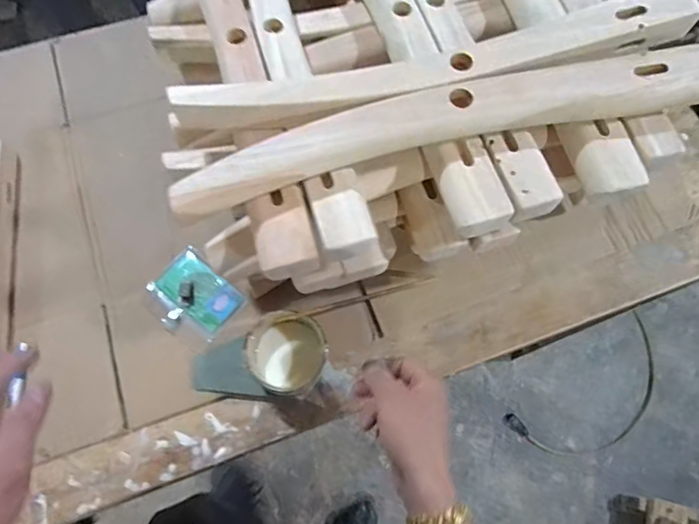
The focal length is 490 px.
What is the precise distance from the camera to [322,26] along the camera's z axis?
481 mm

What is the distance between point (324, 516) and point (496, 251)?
88.1 cm

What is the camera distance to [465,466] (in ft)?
3.985

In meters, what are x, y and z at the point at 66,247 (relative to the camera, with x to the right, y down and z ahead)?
(-0.325, -0.016, 0.564)

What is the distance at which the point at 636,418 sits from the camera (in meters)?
1.258

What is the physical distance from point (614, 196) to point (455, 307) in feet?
0.682

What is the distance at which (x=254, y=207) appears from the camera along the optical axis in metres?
0.380

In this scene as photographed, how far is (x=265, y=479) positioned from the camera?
117.6 centimetres

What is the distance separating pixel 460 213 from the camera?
1.264ft

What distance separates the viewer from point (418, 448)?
1.236 ft

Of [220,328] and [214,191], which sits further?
[220,328]

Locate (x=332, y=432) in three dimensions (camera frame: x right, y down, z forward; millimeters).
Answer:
(-43, 429, 1232)

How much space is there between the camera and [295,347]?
1.680ft

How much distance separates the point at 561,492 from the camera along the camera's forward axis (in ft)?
3.867

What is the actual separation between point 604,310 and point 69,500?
599mm

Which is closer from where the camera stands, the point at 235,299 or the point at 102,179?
the point at 235,299

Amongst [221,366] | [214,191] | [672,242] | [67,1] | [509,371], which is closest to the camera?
[214,191]

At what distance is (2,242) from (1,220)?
0.025m

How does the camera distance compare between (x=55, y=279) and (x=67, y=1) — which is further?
(x=67, y=1)

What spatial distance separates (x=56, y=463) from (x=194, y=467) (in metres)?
0.137

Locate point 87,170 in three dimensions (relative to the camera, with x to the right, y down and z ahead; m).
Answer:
(-0.325, -0.113, 0.608)

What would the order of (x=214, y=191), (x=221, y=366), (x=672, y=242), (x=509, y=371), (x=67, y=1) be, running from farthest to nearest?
(x=67, y=1) → (x=509, y=371) → (x=672, y=242) → (x=221, y=366) → (x=214, y=191)

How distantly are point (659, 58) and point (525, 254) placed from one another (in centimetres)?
24.0
